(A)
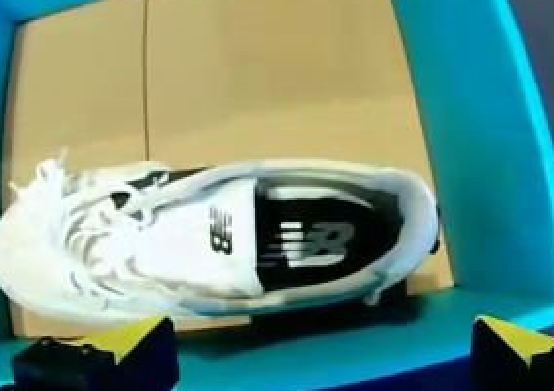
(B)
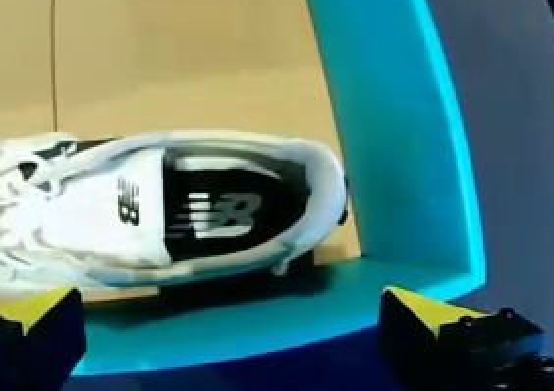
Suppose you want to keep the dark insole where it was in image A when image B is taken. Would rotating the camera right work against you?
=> Yes.
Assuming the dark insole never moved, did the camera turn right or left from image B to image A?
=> Left.
